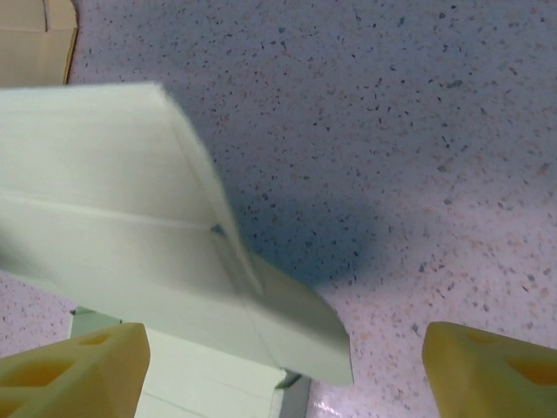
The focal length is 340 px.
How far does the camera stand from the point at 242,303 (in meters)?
0.120

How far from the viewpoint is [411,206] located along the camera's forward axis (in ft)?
0.592

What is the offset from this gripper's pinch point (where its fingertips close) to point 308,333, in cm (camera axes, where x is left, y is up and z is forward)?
(-0.8, -0.7, 2.4)

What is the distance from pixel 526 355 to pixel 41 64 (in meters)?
0.380

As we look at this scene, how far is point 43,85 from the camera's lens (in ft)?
0.964

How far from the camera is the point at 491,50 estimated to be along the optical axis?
0.557 feet

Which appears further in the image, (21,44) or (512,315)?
(21,44)

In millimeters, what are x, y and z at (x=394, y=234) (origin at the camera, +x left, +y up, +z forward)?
(-62, -12, 183)

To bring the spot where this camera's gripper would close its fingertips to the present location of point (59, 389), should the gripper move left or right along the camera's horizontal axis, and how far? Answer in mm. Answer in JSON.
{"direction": "left", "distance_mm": 41}

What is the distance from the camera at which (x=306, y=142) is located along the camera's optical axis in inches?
8.03

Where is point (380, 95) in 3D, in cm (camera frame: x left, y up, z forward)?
(-5.6, 6.5, 18.9)

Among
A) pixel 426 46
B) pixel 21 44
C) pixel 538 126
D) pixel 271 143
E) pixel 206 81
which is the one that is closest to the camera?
pixel 538 126

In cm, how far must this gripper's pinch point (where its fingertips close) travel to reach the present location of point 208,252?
3.4

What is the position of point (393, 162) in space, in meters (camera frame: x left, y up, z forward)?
(-0.062, 0.027, 0.185)

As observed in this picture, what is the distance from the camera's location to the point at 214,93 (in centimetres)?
23.0

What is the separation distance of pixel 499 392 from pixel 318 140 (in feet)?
0.522

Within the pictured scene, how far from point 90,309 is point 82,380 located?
16.6 cm

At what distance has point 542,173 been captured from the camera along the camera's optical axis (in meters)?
0.159

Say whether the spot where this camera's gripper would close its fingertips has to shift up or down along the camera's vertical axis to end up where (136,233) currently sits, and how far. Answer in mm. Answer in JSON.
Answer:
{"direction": "up", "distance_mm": 28}

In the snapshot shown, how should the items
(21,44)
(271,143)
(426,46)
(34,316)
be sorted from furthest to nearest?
(21,44) → (34,316) → (271,143) → (426,46)

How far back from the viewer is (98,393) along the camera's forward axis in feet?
0.232

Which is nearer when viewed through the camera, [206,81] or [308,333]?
[308,333]

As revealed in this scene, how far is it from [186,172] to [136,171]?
16 mm

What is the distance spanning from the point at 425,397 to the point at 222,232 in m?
0.151

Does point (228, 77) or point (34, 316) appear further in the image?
point (34, 316)

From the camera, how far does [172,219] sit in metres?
0.098

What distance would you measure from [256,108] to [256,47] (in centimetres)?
4.0
